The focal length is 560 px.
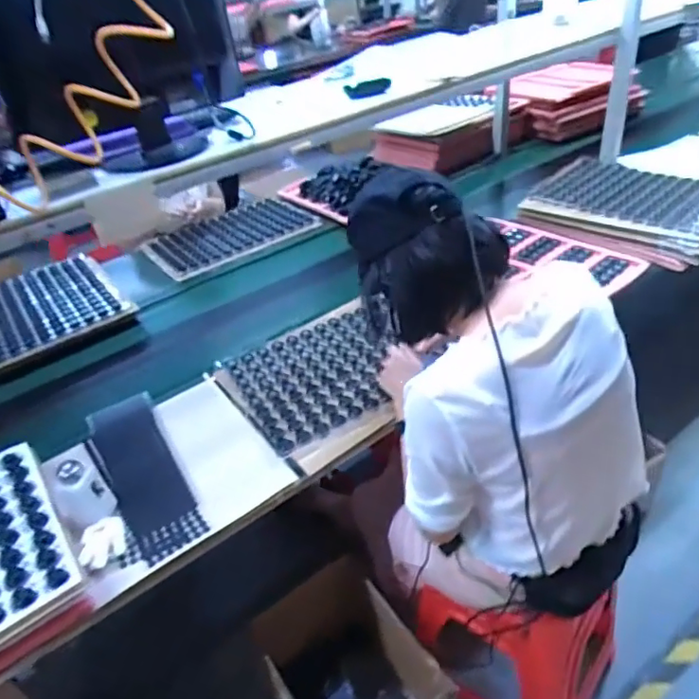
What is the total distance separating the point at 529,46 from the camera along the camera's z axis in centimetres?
159.4

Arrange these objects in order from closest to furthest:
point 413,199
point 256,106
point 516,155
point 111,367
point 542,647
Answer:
point 413,199 → point 542,647 → point 256,106 → point 111,367 → point 516,155

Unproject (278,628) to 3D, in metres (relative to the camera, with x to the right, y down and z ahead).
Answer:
(-0.158, 0.625, 1.264)

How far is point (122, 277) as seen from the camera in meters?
1.688

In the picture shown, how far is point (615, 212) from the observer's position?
1.461 m

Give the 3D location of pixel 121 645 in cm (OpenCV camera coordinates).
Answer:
(-51.1, 66.4, 126.4)

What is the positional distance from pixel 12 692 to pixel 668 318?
2252 mm

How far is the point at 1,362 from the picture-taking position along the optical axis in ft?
4.264

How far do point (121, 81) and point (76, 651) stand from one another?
1.112 meters

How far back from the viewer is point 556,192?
62.57 inches

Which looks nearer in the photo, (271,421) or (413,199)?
(413,199)

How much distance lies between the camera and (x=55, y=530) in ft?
2.962

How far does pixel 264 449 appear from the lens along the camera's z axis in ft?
3.446

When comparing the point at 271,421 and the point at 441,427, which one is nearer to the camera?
the point at 441,427

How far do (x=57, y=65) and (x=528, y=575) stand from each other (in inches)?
40.27

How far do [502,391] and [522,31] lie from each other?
4.291ft

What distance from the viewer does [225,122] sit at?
3.574ft

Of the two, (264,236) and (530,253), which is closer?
(530,253)

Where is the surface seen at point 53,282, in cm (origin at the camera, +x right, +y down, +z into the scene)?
(-78.8, -17.8, 149.9)

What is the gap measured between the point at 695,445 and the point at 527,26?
1362 mm

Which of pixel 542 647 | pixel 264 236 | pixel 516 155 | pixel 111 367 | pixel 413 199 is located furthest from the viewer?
pixel 516 155

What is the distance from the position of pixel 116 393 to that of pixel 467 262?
0.998 meters

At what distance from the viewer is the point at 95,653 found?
3.991ft
